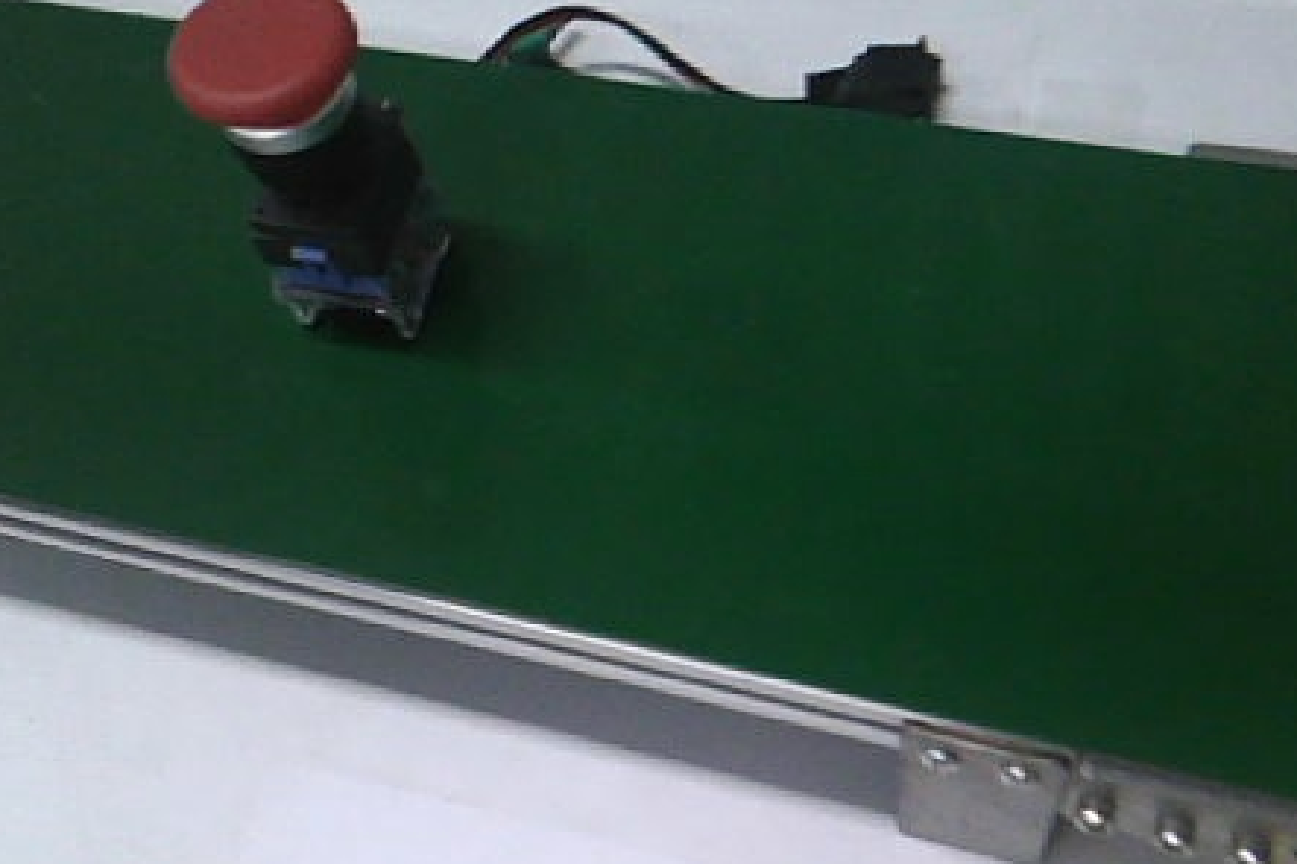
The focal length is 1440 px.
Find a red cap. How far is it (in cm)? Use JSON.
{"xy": [264, 51], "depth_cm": 27.3}
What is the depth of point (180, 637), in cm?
39.5
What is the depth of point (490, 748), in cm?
36.9
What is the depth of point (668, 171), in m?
0.350
